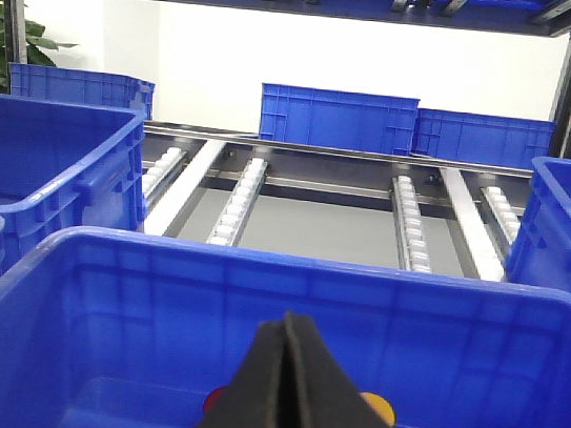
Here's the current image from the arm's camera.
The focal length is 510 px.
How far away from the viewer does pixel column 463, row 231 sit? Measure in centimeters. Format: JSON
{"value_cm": 77.6}

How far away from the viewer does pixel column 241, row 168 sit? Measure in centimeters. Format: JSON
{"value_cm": 102.4}

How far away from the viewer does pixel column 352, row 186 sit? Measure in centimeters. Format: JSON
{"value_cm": 101.8}

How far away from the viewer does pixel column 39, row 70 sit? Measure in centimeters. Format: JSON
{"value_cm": 170.7}

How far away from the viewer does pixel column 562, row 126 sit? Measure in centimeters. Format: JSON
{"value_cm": 157.9}

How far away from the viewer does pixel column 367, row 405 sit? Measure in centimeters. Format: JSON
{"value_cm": 7.8}

